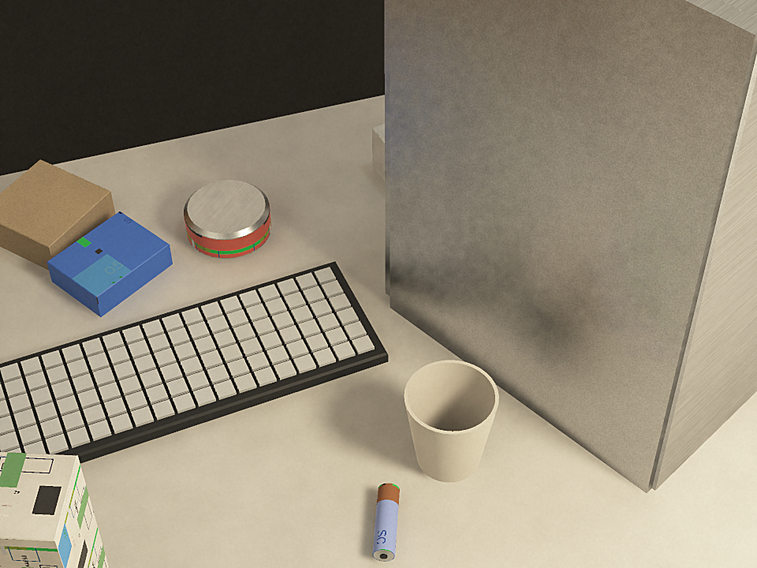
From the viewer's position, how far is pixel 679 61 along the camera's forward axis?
861mm

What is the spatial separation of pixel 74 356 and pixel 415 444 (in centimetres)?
32.8

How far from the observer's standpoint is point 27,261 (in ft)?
4.404

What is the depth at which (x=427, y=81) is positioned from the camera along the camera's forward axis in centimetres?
106.4

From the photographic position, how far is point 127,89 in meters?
1.832

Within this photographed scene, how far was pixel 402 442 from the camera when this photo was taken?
1.188 meters

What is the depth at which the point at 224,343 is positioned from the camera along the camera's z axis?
4.084ft

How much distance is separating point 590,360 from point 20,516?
468 mm

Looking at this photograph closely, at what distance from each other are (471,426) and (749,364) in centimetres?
24.3

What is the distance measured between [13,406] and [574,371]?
0.489 metres

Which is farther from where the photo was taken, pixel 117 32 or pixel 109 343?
pixel 117 32

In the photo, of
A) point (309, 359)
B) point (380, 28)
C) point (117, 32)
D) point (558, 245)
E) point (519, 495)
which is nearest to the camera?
point (558, 245)

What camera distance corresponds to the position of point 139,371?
1.223 meters

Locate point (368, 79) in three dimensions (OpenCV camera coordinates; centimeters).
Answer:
(-1.4, -29.4, 195.2)

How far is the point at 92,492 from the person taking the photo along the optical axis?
45.41 inches

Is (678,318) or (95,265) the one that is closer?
(678,318)

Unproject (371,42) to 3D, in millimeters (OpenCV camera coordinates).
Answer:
(-9, -338, 1907)

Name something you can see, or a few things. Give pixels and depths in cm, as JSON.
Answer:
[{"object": "battery", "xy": [385, 522], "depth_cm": 110.9}, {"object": "box", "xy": [50, 212], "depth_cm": 133.6}]
